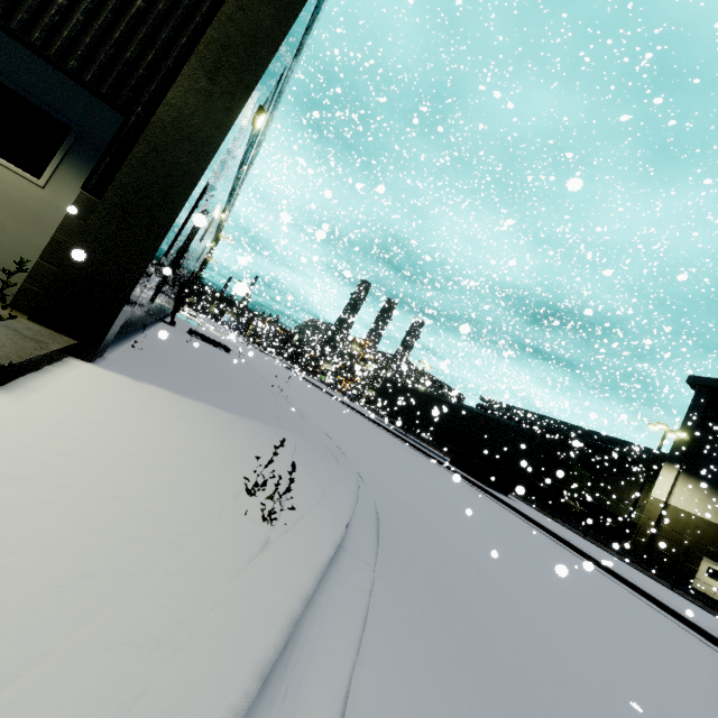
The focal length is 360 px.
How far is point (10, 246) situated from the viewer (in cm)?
391

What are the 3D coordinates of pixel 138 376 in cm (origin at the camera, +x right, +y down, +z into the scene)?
(-284, 22, 462)

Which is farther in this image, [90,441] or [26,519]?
[90,441]

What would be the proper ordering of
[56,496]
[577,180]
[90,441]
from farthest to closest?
[577,180] > [90,441] > [56,496]

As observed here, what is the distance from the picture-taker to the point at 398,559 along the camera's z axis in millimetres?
3914

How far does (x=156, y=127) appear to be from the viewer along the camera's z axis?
4.04m

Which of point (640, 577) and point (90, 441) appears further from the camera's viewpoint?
point (640, 577)

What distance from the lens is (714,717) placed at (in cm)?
417

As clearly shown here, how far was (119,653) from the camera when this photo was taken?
1146mm

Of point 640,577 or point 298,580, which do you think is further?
point 640,577

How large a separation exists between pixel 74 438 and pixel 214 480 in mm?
968

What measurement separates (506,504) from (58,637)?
57.2ft

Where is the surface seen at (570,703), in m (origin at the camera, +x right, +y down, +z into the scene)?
(1.69, 2.75, 2.87)

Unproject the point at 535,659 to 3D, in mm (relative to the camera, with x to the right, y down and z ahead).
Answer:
(1612, 2738, 3275)

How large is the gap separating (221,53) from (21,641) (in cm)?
546

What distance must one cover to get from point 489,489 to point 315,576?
17.9 m

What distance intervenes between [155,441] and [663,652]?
8309 mm

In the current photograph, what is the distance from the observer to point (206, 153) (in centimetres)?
429

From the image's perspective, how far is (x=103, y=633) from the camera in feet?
3.94

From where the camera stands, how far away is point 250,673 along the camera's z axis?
1312mm

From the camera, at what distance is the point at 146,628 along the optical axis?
4.19 feet

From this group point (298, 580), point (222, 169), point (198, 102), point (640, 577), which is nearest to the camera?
point (298, 580)

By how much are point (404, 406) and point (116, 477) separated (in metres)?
26.4
